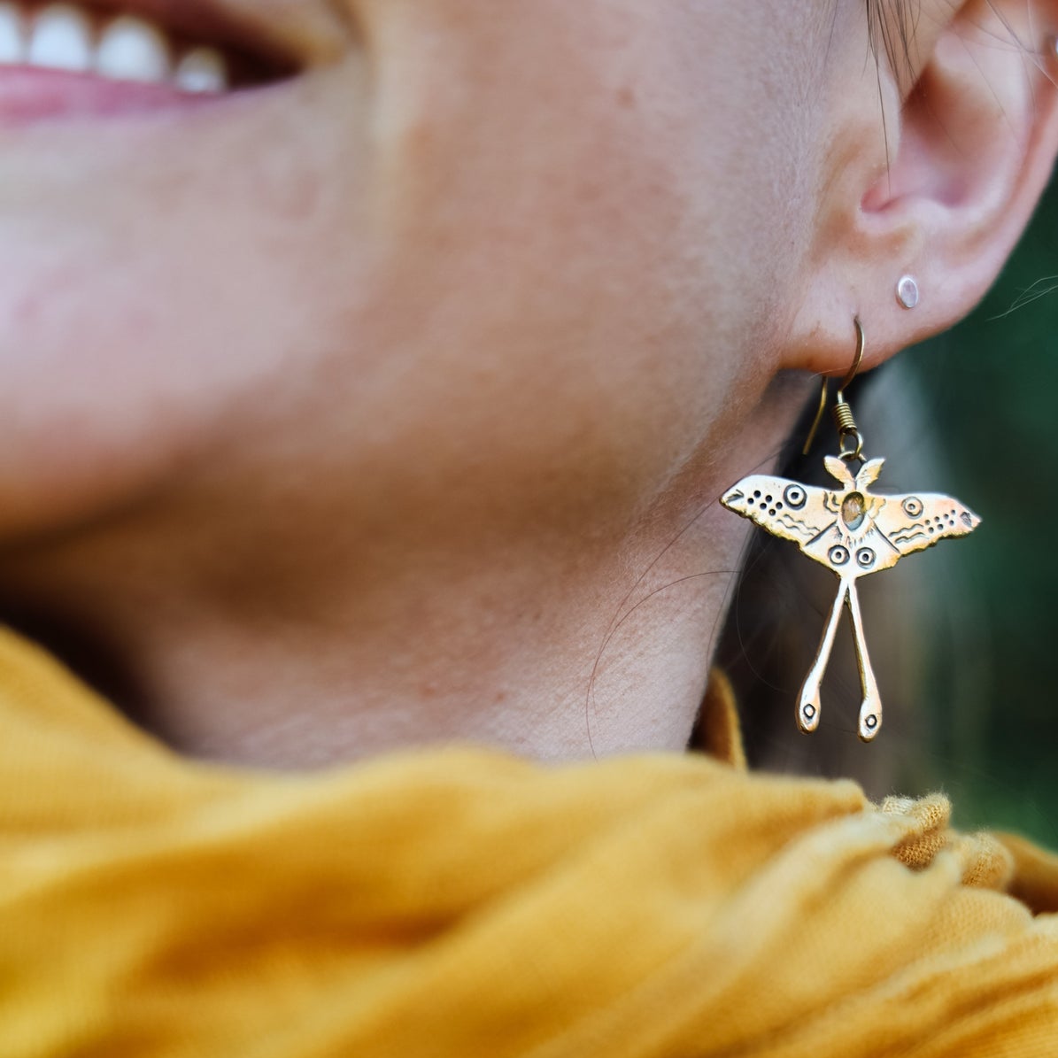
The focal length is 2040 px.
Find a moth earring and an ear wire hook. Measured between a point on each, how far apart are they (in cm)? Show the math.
Moth earring: at (847, 535), depth ≈ 24.0 cm
Ear wire hook: at (841, 401), depth ≈ 24.7 cm
Offset across the image ≈ 1.7 cm
Depth offset = 24.7 - 24.0 = 0.7 cm
Distance = sqrt(offset across the image^2 + depth offset^2) = sqrt(1.7^2 + 0.7^2) = 1.8 cm
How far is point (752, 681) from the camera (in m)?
0.291
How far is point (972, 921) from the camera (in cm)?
21.1
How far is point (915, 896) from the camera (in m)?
0.205
